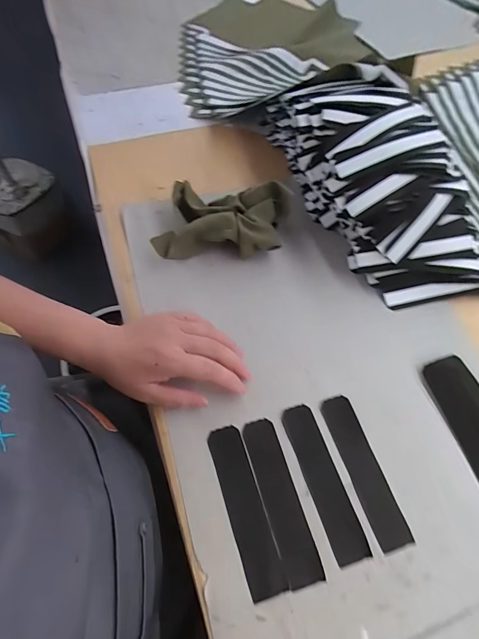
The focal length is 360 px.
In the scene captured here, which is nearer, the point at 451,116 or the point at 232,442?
the point at 232,442

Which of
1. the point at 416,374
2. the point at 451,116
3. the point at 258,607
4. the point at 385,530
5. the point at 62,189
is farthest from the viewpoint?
the point at 62,189

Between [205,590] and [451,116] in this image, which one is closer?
[205,590]

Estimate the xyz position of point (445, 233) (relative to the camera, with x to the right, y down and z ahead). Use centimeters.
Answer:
(24.7, -10.3, 43.3)

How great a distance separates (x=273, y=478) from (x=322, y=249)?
27.4 centimetres

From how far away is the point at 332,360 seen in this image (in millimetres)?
395

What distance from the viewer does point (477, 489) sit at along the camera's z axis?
0.348 m

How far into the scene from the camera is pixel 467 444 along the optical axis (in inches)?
14.35

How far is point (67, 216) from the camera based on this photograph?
46.44 inches

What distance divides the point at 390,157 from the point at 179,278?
279 mm

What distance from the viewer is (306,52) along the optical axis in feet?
2.360

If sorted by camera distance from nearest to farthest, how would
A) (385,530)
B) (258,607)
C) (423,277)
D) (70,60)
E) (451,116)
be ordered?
(258,607), (385,530), (423,277), (451,116), (70,60)

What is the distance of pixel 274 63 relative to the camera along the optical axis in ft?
2.025

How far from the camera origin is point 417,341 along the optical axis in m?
0.414

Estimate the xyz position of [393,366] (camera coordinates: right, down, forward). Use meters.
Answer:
(0.168, 0.052, 0.395)

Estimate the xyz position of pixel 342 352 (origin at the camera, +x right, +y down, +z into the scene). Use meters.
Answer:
(0.115, 0.036, 0.401)

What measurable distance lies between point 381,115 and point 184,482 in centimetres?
45.9

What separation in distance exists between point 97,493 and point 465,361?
1.290ft

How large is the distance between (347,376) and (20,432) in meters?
0.299

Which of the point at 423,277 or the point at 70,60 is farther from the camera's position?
the point at 70,60

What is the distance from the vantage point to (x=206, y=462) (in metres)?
0.333

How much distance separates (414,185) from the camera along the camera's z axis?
41.3 cm

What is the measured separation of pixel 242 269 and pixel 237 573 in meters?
0.311
